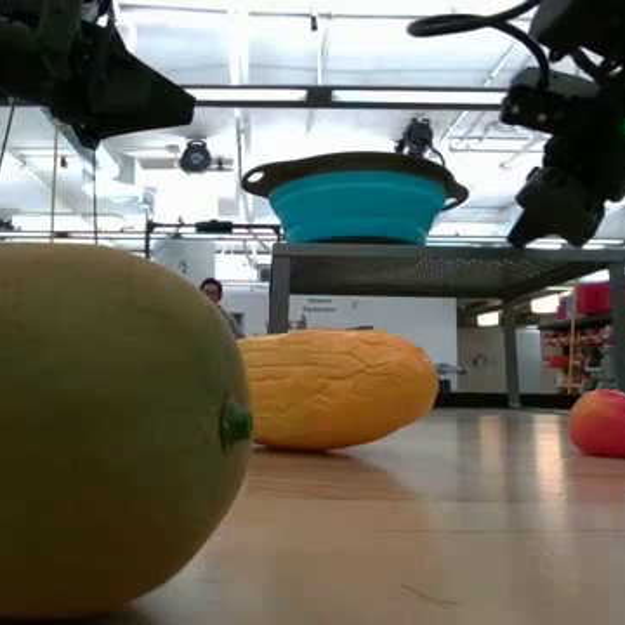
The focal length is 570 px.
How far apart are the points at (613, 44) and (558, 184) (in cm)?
8.6
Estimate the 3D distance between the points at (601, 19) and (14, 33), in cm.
37.4
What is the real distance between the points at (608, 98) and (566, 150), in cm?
4.1
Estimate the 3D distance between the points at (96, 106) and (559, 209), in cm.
32.0
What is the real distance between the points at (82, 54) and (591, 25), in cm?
31.7
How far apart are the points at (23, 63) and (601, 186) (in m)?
0.42
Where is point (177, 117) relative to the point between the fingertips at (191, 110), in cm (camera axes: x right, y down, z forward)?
-1.2, 0.2, 1.1
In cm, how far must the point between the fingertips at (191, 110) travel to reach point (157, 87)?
3.7
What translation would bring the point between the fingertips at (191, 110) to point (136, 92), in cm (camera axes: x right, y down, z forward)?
-3.6, 0.0, -3.3
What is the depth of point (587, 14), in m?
0.33
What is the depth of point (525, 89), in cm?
39.0
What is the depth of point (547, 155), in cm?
45.7
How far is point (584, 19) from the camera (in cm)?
33.6
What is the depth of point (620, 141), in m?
0.39
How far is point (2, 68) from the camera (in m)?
0.40
